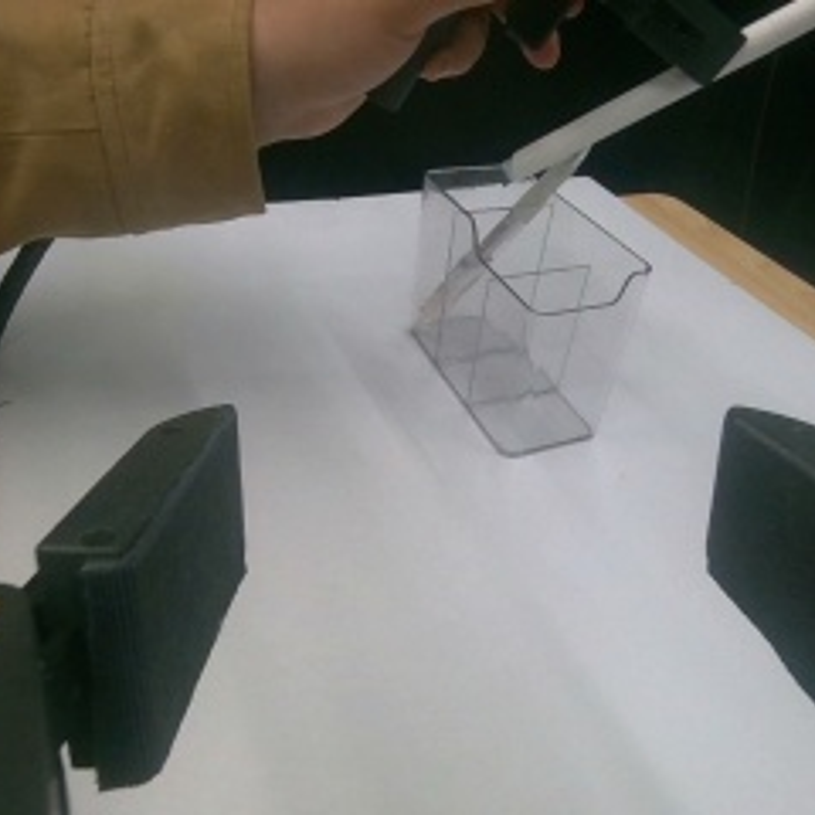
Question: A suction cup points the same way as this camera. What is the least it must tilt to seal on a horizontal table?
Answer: 51°

